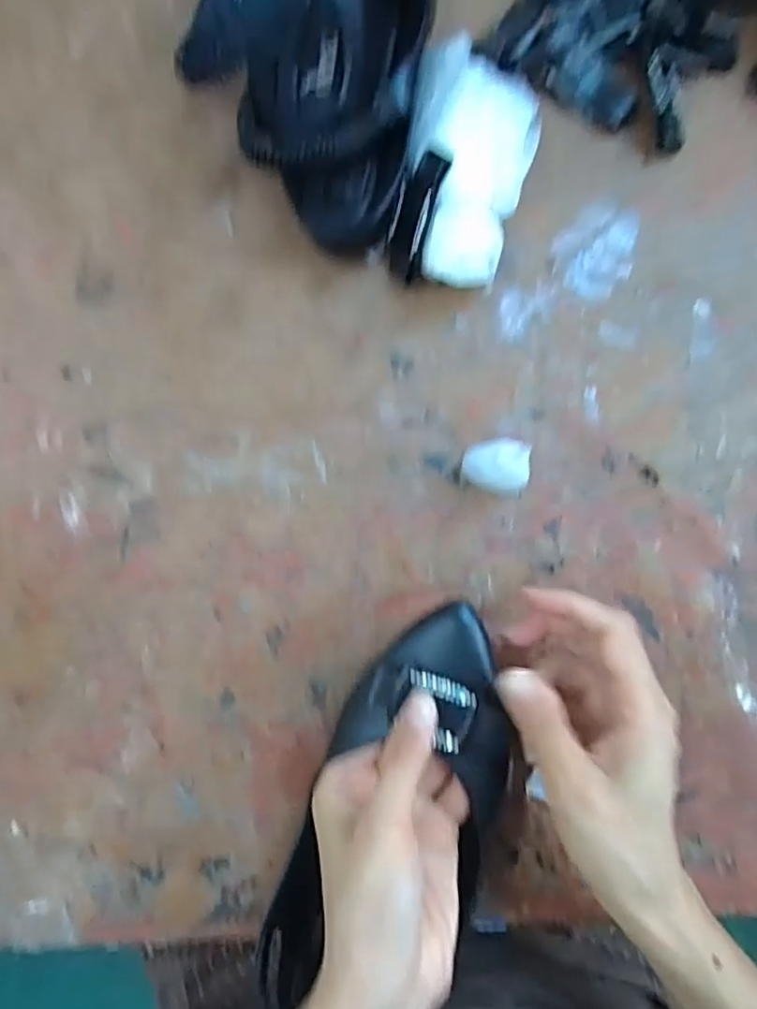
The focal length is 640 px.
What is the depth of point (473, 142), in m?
0.326
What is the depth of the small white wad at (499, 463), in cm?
34.9
